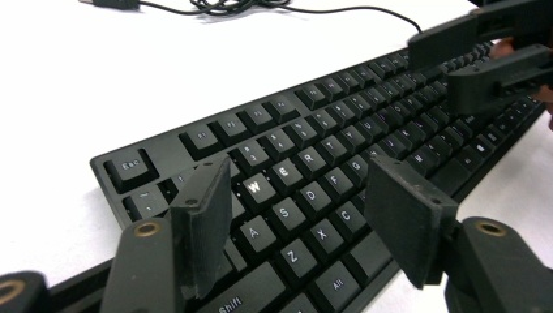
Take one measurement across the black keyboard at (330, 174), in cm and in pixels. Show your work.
Real size ~ 13.8 cm
Endpoints: (299, 84), (372, 296)
Apparent size = sqrt((372 - 299)**2 + (296 - 84)**2) = 224 px
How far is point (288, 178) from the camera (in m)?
0.152
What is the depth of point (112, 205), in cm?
12.5
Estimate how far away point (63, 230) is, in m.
0.129
